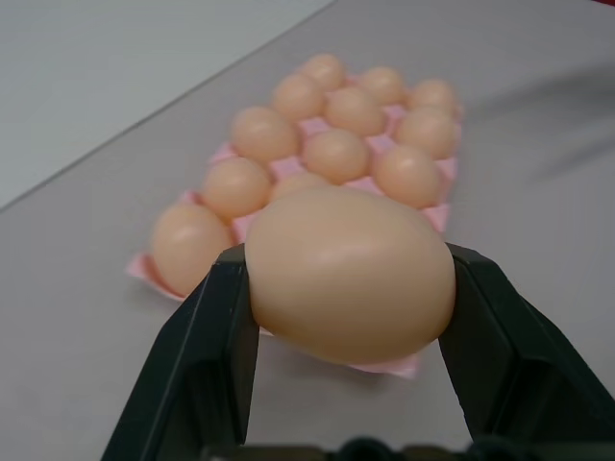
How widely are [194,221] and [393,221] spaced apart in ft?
0.38

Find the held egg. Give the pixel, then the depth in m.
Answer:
(350, 273), 0.074 m

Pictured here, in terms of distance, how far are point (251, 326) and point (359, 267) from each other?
0.03m

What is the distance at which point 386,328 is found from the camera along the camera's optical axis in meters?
0.08

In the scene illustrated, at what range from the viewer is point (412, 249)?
3.04 inches

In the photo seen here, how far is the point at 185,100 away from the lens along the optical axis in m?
0.31

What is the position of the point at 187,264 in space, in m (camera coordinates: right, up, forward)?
(-0.053, -0.015, 0.169)

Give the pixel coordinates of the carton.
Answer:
(436, 218)

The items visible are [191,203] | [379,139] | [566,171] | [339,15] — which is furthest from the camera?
[339,15]

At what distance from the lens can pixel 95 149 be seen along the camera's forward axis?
0.26 meters

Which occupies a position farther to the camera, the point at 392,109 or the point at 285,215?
the point at 392,109

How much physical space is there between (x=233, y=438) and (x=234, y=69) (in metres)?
0.34

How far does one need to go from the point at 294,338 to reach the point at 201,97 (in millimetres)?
279

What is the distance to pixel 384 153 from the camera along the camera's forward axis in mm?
214

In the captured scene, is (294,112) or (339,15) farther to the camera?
(339,15)

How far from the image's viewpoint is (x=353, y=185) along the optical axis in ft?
0.68

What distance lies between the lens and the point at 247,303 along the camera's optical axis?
76 mm

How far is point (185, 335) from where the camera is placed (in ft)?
0.21

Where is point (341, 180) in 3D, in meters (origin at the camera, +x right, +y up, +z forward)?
(0.019, 0.029, 0.211)
